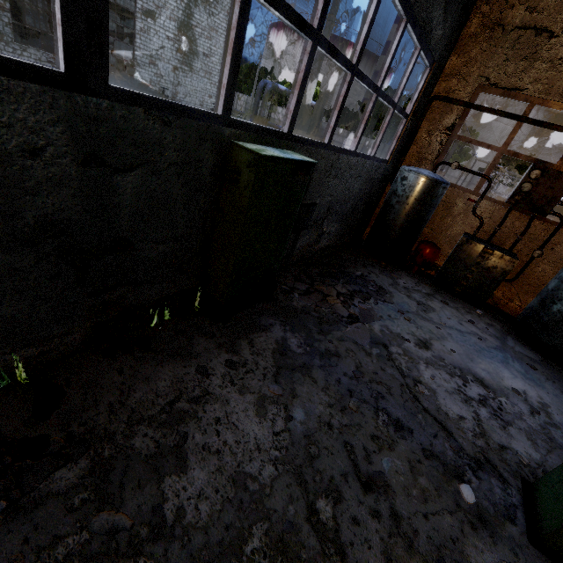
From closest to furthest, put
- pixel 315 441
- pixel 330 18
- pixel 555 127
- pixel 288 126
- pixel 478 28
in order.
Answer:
1. pixel 315 441
2. pixel 288 126
3. pixel 555 127
4. pixel 478 28
5. pixel 330 18

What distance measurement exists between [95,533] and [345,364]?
11.0 feet

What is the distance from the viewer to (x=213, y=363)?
364 centimetres

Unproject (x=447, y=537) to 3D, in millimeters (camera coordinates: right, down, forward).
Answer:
(1616, 2500, 2744)

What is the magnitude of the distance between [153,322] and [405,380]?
12.9 ft

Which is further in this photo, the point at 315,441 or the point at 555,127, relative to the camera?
the point at 555,127

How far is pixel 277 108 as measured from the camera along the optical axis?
46.1m

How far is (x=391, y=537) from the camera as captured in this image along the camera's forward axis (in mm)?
2605

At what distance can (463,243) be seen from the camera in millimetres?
7754

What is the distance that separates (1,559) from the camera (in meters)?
1.83

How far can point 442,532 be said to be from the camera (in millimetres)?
2770

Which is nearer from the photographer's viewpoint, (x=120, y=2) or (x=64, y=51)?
(x=64, y=51)

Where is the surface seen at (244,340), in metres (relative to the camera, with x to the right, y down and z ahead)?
(-0.55, 0.88, 4.16)

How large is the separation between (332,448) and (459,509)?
1462 millimetres

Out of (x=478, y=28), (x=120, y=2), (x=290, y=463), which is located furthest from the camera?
(x=120, y=2)

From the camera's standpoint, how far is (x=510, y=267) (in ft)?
24.0

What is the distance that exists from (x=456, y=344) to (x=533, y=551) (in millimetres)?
3554

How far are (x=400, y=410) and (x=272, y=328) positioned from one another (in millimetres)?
2189

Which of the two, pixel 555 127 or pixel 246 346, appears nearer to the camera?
pixel 246 346

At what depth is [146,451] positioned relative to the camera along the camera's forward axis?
2590 millimetres

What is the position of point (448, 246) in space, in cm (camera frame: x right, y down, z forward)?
(525, -109, 886)

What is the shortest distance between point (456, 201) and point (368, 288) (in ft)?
14.1

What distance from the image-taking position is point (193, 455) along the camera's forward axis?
2684 mm
